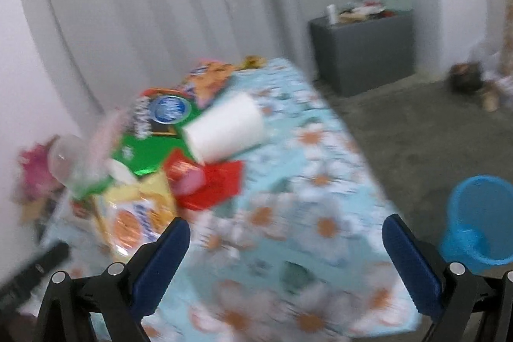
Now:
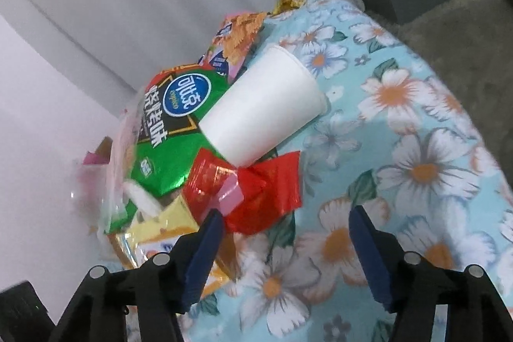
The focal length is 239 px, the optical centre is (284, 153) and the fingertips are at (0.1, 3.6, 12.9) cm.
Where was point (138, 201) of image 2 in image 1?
[117, 174]
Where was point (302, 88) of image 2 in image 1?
[254, 124]
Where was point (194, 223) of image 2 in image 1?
[166, 191]
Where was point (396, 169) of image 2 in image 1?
[303, 178]
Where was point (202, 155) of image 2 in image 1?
[175, 153]
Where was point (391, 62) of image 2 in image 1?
[315, 118]
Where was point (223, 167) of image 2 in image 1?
[189, 164]
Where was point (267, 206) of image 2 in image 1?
[216, 193]
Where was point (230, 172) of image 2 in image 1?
[193, 168]
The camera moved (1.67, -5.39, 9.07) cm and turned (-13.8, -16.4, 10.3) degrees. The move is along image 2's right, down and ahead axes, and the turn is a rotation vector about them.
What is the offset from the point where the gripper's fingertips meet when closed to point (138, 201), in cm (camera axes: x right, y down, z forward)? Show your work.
Match in image 1: (117, 174)
Lens distortion: too large to triangulate
Depth by eye ≈ 18.8 cm
Right of the camera ≈ -13.6 cm
Down from the camera ≈ 4.5 cm
From the fingertips = (right, down, depth) - fingertips = (-13.6, 4.5, 18.8) - (0.1, 3.6, 12.9) = (-13.7, 0.9, 5.9) cm
Between the fingers? no
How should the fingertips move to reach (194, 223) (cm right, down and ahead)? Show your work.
Match in image 1: (166, 191)
Lens distortion: noticeable, but triangulation still works here
Without the rotation = (166, 191) rotated by (13.8, 16.4, -10.3) degrees = (246, 145)
Parallax in y = 145 - 223 = -78 px
Pixels from centre = 145 - 153 = -8 px
Depth = (focal length · move down - pixels from centre · move ahead) / parallax = (239 · (-5.39) - (-8) · 9.07) / (-78) = (-1288.21 - (-72.56)) / (-78) = -1215.65 / (-78) = 15.6 cm
Right of the camera ≈ -6.4 cm
Down from the camera ≈ 5.0 cm
From the fingertips = (right, down, depth) - fingertips = (-6.4, 5.0, 15.6) - (0.1, 3.6, 12.9) = (-6.5, 1.4, 2.7) cm
Between the fingers? no
